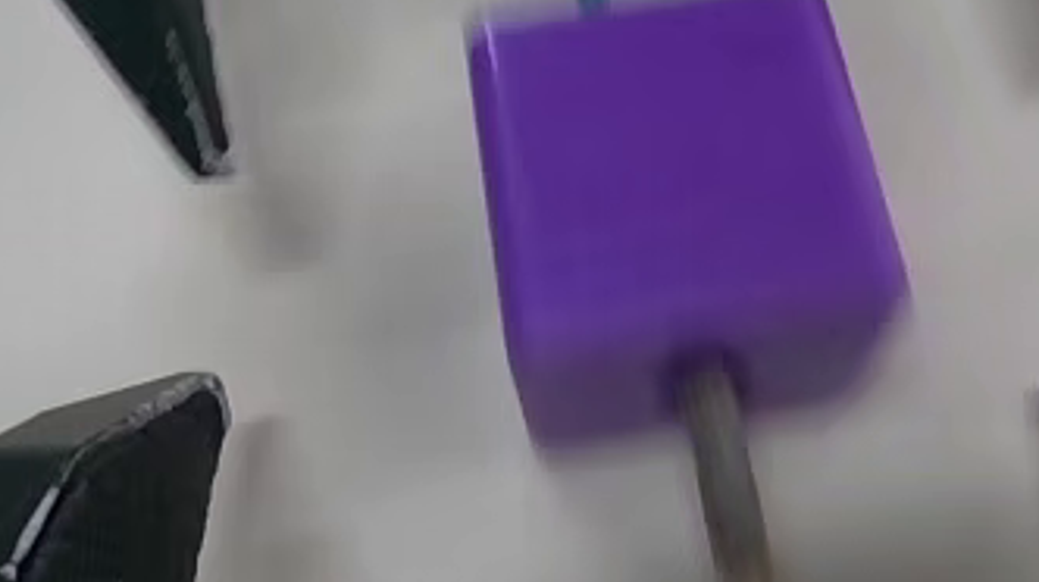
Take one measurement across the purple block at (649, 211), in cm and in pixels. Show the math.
Real span ≈ 2.9 cm
Edges: (495, 237), (875, 174)
Span in the image = sqrt((875 - 495)^2 + (237 - 174)^2) = 385 px
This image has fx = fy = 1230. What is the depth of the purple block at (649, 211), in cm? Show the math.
Distance from the camera = focal length * real span / span in the image = 1230 * 2.9 / 385 = 9.3 cm
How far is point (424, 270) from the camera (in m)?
0.119
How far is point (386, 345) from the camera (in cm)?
11.7
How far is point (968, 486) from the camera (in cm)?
10.6
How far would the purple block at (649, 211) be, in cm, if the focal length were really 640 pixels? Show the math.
Distance from the camera = focal length * real span / span in the image = 640 * 2.9 / 385 = 4.8 cm
